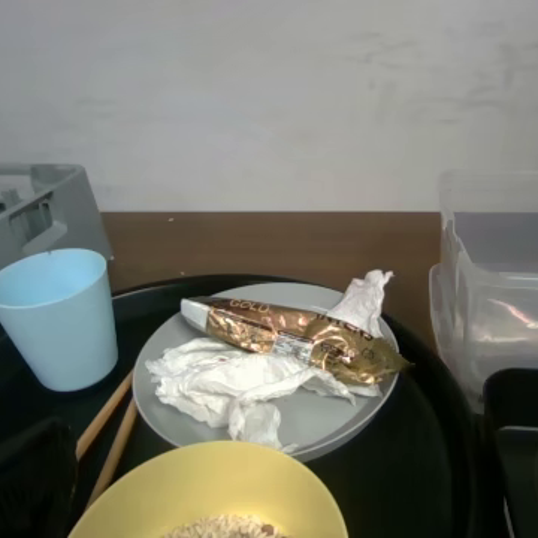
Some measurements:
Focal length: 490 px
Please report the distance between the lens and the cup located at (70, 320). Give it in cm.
31.7 cm
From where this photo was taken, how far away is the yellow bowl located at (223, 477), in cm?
25.2 cm
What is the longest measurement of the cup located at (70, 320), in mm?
103 mm
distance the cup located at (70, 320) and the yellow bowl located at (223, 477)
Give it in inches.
5.8 in
